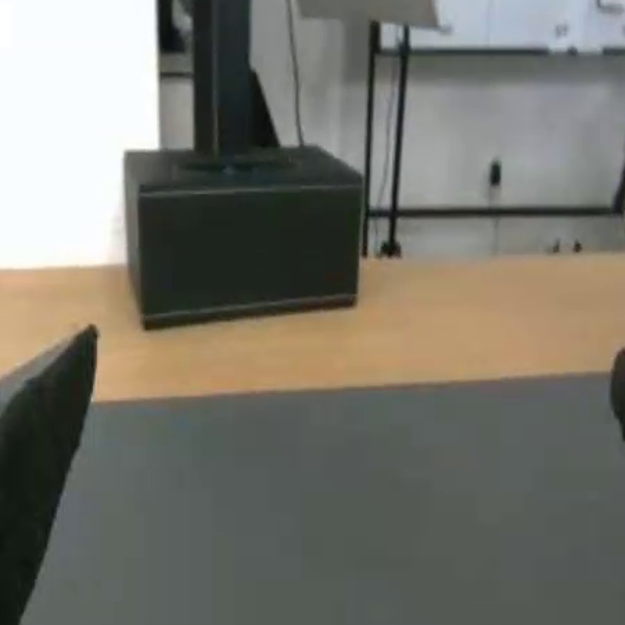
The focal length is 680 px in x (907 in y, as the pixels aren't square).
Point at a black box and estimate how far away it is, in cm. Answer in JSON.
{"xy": [247, 234], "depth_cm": 58.9}
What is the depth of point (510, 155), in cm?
316.3
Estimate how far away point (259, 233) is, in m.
0.592
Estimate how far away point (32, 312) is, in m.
0.620
